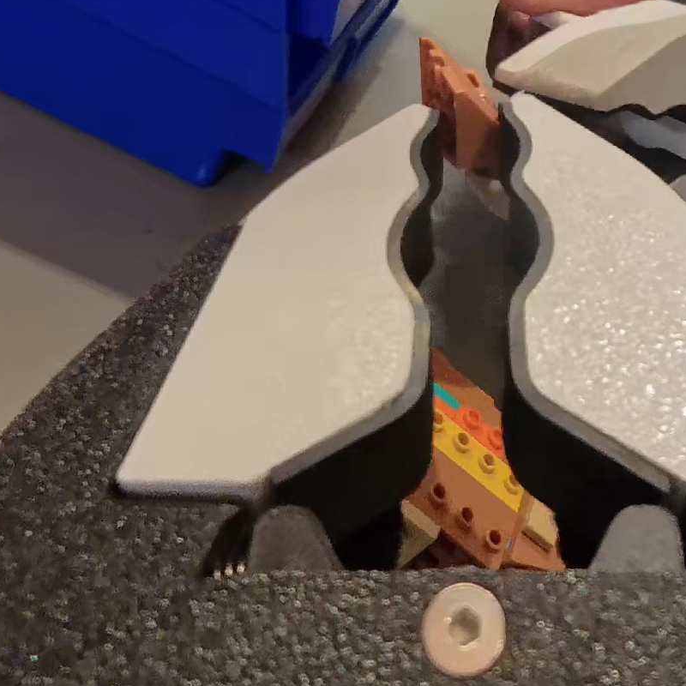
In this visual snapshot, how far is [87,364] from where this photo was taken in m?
0.084

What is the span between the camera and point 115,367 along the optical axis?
8.3 centimetres

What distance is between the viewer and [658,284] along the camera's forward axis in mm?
80

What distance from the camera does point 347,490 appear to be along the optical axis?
77 mm

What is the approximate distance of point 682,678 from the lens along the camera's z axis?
2.02 inches
